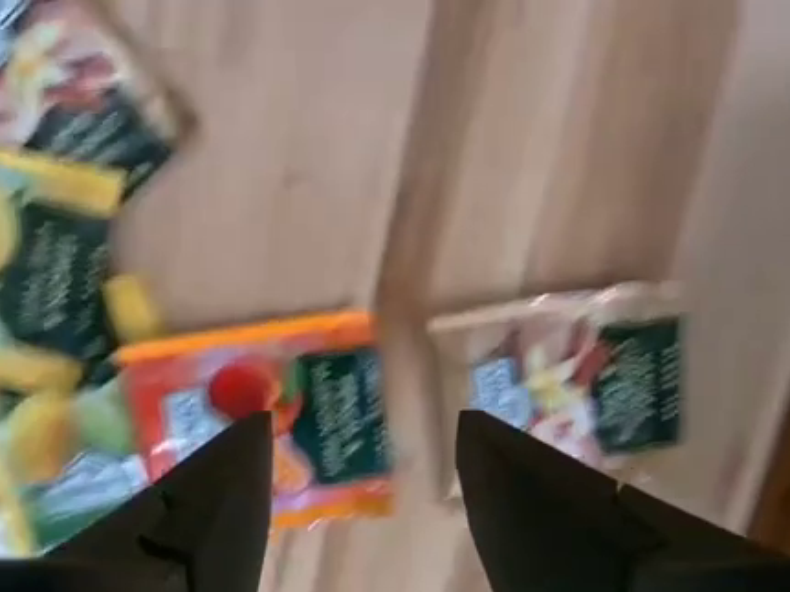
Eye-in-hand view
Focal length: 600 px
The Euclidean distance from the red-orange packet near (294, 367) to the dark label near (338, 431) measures 2.4 centimetres.
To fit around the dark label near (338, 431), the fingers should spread 2.6 centimetres.
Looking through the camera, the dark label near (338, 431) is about 18.2 centimetres away.
